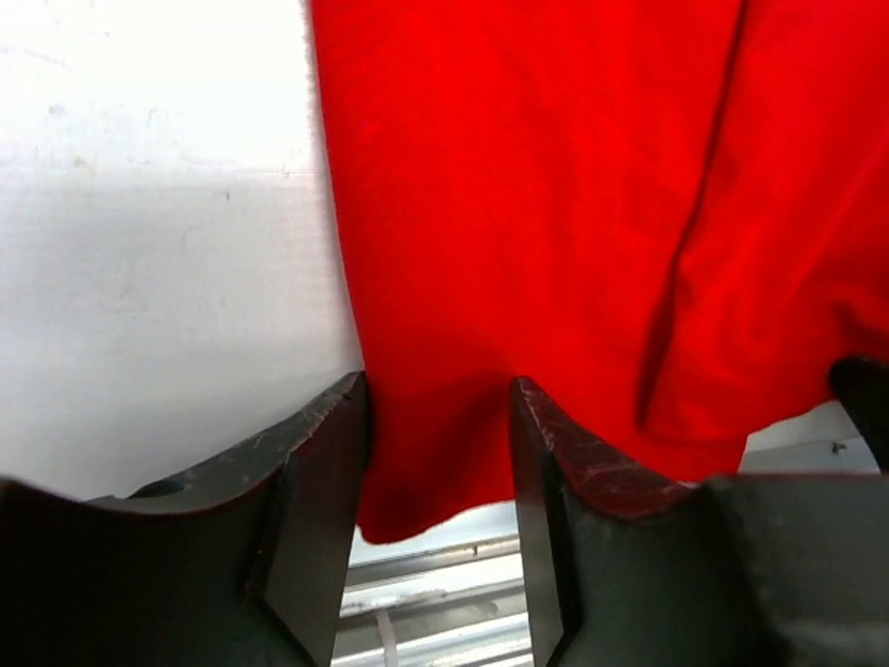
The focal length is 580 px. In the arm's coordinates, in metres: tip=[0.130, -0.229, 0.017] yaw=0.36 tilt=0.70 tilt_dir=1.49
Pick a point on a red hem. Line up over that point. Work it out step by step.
Red hem: pixel (394, 518)
Going straight down, the gripper lands at: (434, 385)
Error right in the image ≈ -0.012 m
Error up in the image ≈ -0.039 m
Image right, in the arm's axes = (cos(yaw), sin(yaw)) = (cos(0.36), sin(0.36)) = (0.936, 0.352)
Image up, in the arm's axes = (-sin(yaw), cos(yaw)) = (-0.352, 0.936)
Move = error right × image right + error up × image up = -0.012 × (0.936, 0.352) + (-0.039) × (-0.352, 0.936) = (0.002, -0.041) m
Target = tip + move = (0.130, -0.229) + (0.002, -0.041) = (0.132, -0.270) m
Distance to move = √(0.002² + (-0.041)²) = 0.041 m
Lined up already (within 0.02 m)? 0.041 ≥ 0.02, so no
